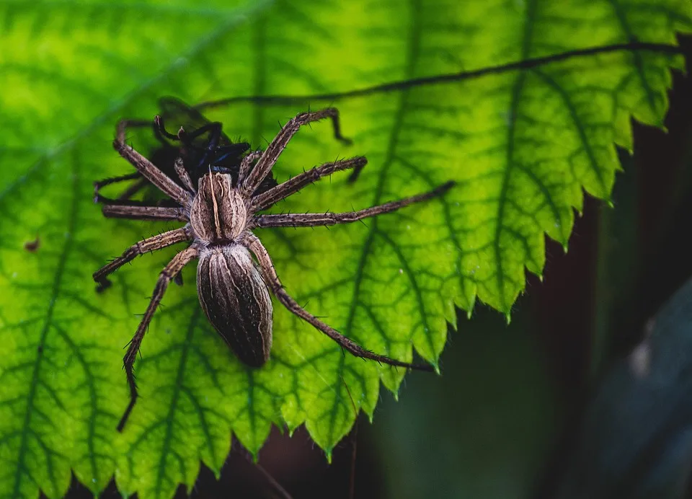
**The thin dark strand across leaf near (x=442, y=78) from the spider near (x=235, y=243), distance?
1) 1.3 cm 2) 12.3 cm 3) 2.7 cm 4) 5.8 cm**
3)

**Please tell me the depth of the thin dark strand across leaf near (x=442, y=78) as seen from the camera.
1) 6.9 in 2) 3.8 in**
2)

